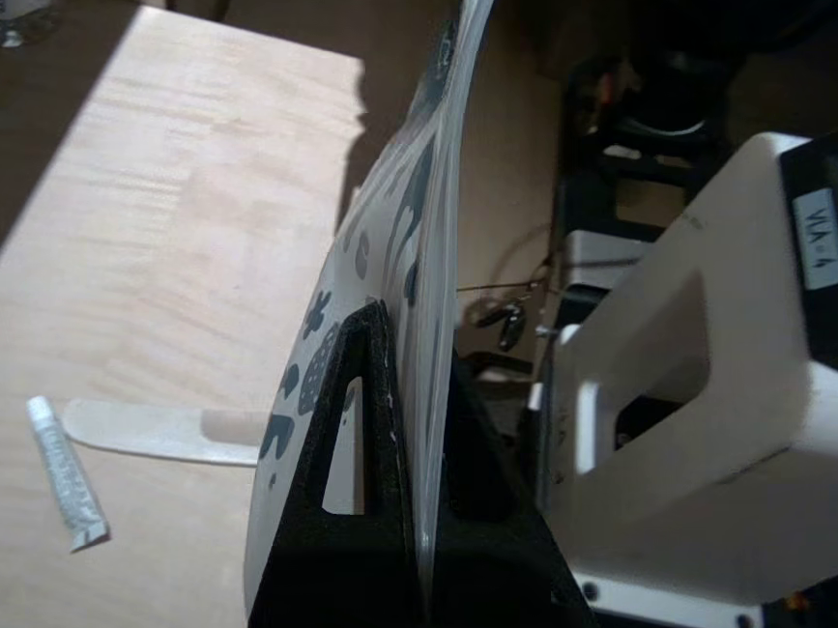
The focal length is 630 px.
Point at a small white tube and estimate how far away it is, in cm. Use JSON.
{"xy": [66, 474], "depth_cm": 27.1}
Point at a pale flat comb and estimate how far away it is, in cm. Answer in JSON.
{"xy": [150, 431], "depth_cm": 29.2}
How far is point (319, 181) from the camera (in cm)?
37.3
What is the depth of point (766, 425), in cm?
21.1
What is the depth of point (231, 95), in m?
0.394
